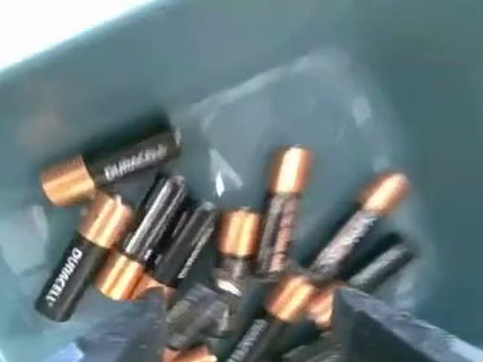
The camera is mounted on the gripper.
how far to the black-and-copper battery near (108, 217) from the fingertips
=> approx. 6.8 cm
How long is a straight line from the fingertips to the teal bin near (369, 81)?
=> approx. 10.3 cm
